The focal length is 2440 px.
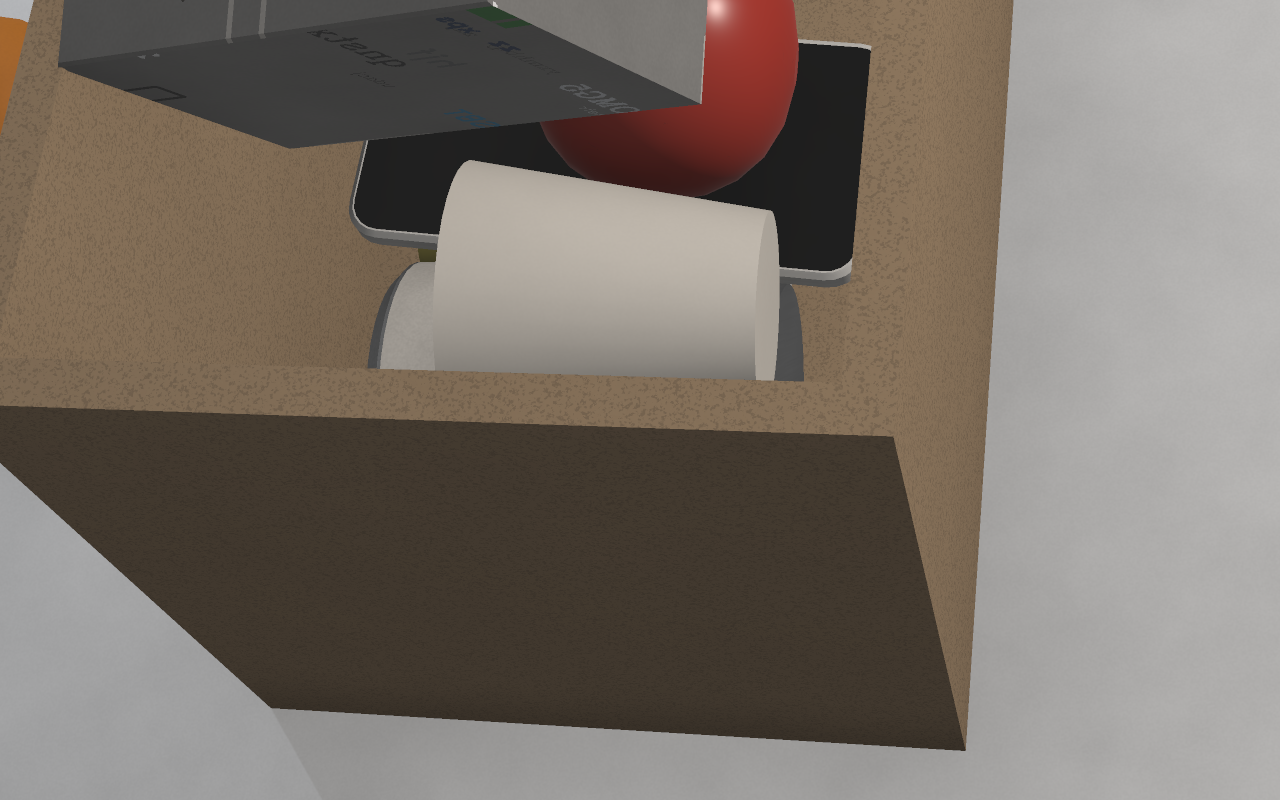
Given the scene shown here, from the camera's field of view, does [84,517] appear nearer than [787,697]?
Yes

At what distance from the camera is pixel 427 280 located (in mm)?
670

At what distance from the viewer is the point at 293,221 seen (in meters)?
0.679

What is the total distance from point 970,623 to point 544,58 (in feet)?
0.767

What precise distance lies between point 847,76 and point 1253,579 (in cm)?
17.7

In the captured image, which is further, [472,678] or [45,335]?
[472,678]

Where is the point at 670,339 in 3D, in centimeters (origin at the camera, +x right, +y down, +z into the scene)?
(0.7, -1.4, 58.1)

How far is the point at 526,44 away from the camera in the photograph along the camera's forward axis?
1.627ft

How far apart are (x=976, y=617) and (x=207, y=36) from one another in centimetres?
28.3

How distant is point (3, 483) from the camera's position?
0.751m

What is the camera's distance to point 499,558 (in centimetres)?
55.8

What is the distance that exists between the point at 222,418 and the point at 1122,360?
0.303m

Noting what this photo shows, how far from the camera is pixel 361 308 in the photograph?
73.9cm

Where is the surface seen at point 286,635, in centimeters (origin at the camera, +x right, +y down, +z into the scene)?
(-9.2, 6.1, 63.5)

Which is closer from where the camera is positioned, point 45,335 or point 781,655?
point 45,335

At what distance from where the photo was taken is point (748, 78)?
602mm

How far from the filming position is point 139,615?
724 millimetres
